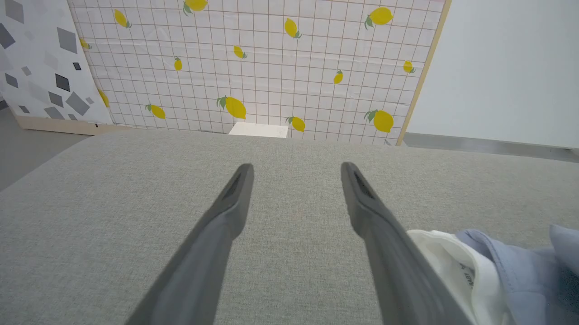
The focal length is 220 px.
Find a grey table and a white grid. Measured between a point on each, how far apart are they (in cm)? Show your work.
Grey table: pixel (113, 202), depth ≈ 24.2 cm
White grid: pixel (271, 59), depth ≈ 73.2 cm
Offset across the image ≈ 39.3 cm
Depth offset = 73.2 - 24.2 = 49.0 cm
Straight-line distance = sqrt(offset across the image^2 + depth offset^2) = sqrt(39.3^2 + 49.0^2) = 62.8 cm
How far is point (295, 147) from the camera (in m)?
0.356
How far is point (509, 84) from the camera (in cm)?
86.0
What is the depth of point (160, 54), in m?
0.752
